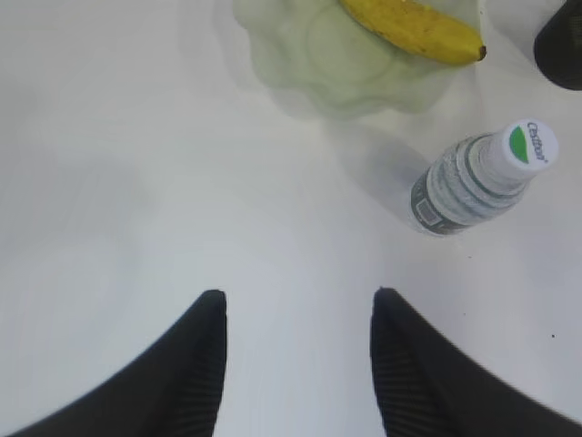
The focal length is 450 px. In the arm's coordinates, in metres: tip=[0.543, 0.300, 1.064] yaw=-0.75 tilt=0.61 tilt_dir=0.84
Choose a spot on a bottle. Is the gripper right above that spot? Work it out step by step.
Bottle: pixel (477, 177)
Going straight down, the gripper lands at: (296, 317)
Error right in the image: about 0.111 m
Error up in the image: about 0.087 m
Image right, in the arm's axes = (cos(yaw), sin(yaw)) = (cos(-0.75), sin(-0.75)) = (0.732, -0.682)
Image up, in the arm's axes = (-sin(yaw), cos(yaw)) = (0.682, 0.732)
Move = error right * image right + error up * image up = 0.111 * (0.732, -0.682) + 0.087 * (0.682, 0.732) = (0.141, -0.012) m
New position = tip + move = (0.543, 0.300) + (0.141, -0.012) = (0.684, 0.288) m
Distance to move = sqrt(0.141^2 + (-0.012)^2) = 0.142 m
Lined up (within 0.02 m)? 0.142 >= 0.02, so no
